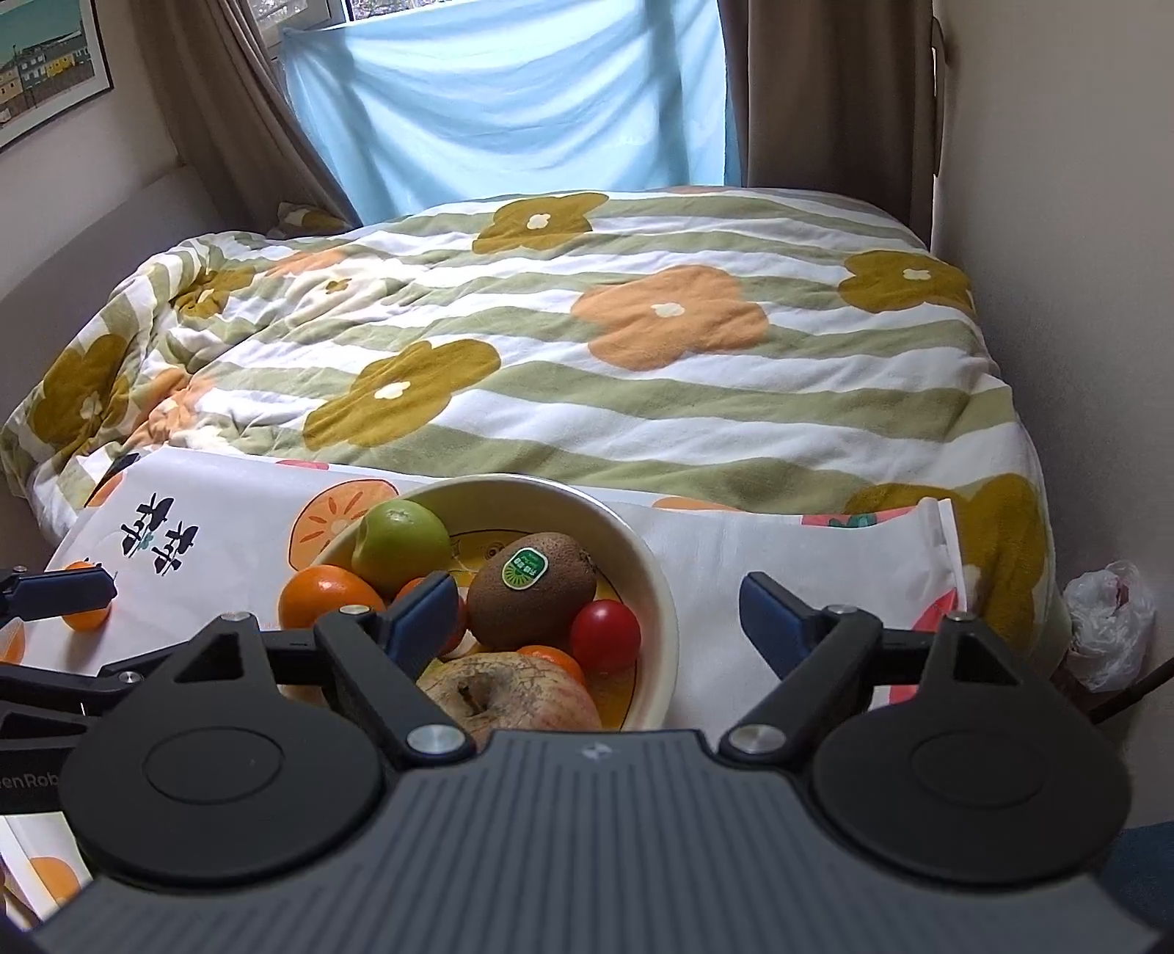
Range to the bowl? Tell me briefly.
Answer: It's 11.5 in away.
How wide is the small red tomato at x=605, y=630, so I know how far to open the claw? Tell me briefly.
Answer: That'd be about 1.2 in.
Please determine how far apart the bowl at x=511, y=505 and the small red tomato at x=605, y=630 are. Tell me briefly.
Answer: That's roughly 3.8 in.
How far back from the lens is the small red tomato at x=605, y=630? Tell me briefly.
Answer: I'd say 8.9 in.
